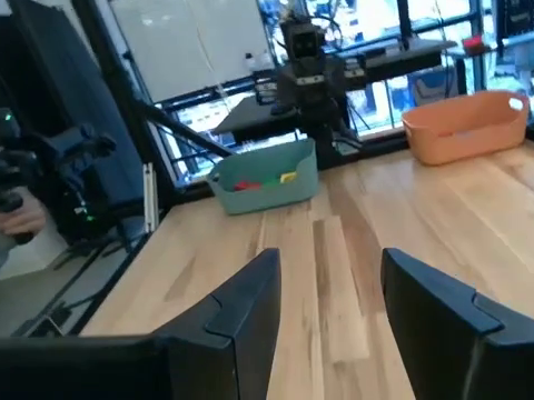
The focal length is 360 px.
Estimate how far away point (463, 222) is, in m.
0.469
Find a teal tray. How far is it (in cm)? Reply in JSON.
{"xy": [258, 166], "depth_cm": 74.2}
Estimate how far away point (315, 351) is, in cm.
34.3
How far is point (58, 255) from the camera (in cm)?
290.9
